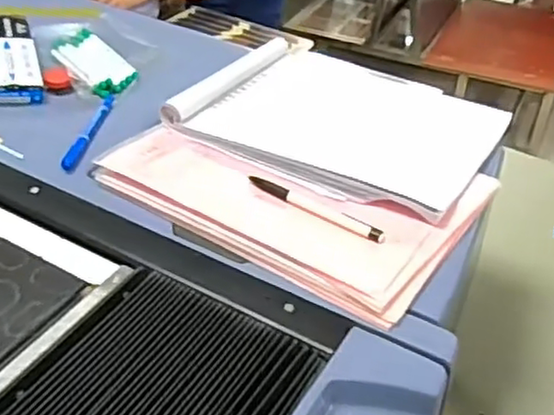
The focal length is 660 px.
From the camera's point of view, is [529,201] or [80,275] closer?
[80,275]

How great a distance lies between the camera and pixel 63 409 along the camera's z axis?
1.450 feet

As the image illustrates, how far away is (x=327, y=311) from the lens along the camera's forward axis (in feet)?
1.660

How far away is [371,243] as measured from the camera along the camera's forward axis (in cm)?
55.4

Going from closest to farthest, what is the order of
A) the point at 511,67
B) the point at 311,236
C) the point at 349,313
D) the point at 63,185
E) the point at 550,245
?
1. the point at 349,313
2. the point at 311,236
3. the point at 63,185
4. the point at 550,245
5. the point at 511,67

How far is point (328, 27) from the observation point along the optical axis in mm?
2750

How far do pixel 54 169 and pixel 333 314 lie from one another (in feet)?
1.066

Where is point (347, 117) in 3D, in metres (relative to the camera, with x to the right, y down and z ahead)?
(0.080, -0.102, 0.742)

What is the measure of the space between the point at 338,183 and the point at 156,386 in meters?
0.254

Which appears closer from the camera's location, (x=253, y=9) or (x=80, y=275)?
(x=80, y=275)

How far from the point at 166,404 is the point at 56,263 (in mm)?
172

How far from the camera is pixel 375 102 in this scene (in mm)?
762

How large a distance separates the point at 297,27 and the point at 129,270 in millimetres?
2385

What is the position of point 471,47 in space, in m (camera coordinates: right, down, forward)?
(0.706, -0.581, 2.388)

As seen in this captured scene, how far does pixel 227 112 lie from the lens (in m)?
0.714

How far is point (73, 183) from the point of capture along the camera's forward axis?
25.17 inches

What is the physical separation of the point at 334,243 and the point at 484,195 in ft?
0.529

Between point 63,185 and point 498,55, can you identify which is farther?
point 498,55

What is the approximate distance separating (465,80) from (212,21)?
107.1 centimetres

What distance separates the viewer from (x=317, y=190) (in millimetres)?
604

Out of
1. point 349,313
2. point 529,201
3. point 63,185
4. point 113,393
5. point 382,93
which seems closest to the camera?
point 113,393

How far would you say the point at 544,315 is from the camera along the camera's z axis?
0.776m

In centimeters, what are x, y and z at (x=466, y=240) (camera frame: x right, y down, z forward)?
(16.2, 2.8, 56.6)
